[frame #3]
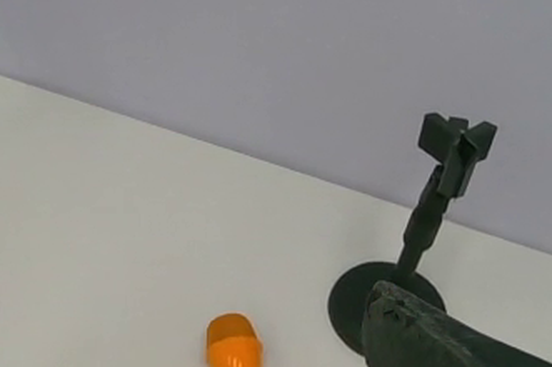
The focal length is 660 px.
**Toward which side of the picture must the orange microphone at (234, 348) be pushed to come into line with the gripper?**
left

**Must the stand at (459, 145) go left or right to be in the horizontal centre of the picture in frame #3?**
left

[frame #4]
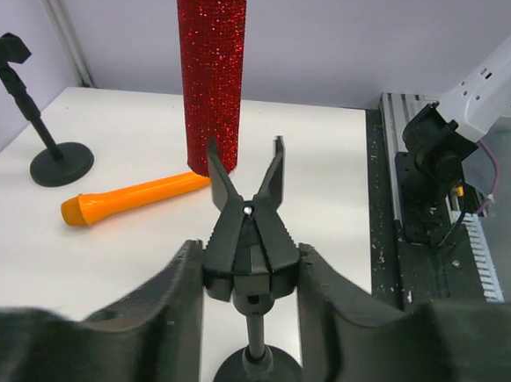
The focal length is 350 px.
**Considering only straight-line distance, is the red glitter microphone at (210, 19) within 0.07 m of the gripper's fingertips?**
no

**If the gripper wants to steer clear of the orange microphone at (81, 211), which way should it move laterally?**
right

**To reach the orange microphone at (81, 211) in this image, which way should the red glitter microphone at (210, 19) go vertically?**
down

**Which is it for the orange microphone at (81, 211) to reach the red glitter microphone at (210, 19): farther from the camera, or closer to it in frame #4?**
closer

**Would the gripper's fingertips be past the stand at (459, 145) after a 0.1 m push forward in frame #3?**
no

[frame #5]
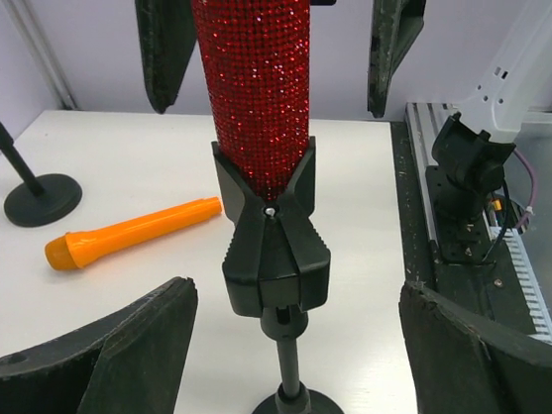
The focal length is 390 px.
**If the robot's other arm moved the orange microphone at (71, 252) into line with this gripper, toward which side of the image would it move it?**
right

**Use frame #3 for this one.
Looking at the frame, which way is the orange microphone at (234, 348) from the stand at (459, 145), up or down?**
down

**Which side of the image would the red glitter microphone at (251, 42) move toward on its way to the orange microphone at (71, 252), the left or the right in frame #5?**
left

